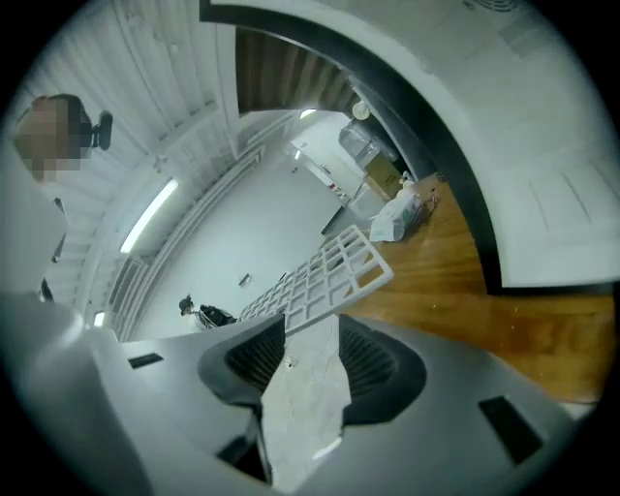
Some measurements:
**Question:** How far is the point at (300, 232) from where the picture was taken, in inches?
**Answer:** 128.2 inches.

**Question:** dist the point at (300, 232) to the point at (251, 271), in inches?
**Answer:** 53.1 inches.

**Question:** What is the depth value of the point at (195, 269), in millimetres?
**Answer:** 2557 millimetres.

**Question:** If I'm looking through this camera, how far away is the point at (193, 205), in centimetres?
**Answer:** 248.5 centimetres.

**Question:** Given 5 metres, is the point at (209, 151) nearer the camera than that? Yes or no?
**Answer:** Yes.

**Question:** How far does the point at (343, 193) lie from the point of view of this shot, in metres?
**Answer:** 3.673 metres.

